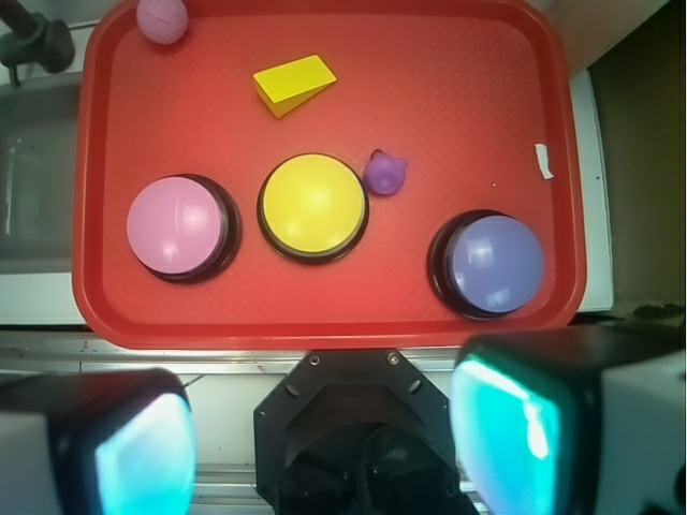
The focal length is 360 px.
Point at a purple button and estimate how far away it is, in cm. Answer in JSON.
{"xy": [494, 262], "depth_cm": 25.0}
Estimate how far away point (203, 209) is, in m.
0.250
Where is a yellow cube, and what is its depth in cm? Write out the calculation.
Pixel: (293, 83)
Opposite edges: (283, 64), (306, 100)
Size in pixels = √((306 − 283)² + (100 − 64)²) = 43 px
Real size ≈ 3.4 cm
Depth = focal length × real size ÷ size in pixels = 360 × 3.4 ÷ 43 = 28.5 cm
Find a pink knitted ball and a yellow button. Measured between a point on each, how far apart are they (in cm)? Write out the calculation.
Pink knitted ball: at (161, 18), depth ≈ 26.0 cm
Yellow button: at (312, 204), depth ≈ 24.9 cm
Offset across the image ≈ 19.1 cm
Depth offset = 26.0 − 24.9 = 1.1 cm
Total distance = √(offset across the image² + depth offset²) = √(19.1² + 1.1²) = 19.1 cm
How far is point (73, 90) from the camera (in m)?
0.290
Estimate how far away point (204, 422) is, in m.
0.278
